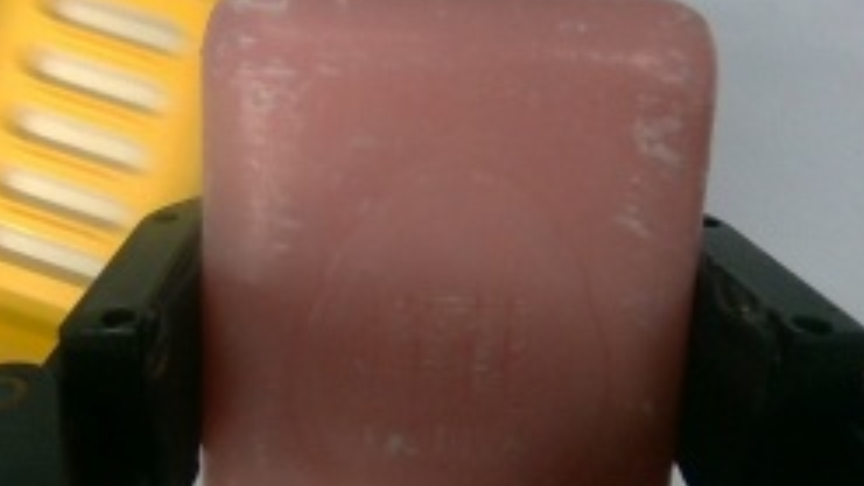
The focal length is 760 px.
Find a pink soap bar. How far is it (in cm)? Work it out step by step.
Position in the image: (459, 127)
Edge pixels: (208, 311), (687, 311)
Apparent span = 687 - 208 = 479 px
Actual span: about 4.5 cm
Distance = focal length * actual span / apparent span = 760 * 4.5 / 479 = 7.1 cm
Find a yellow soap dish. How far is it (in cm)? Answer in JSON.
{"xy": [26, 127], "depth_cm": 21.4}
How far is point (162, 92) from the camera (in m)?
0.212
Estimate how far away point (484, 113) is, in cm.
6.6
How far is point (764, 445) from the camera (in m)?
0.066
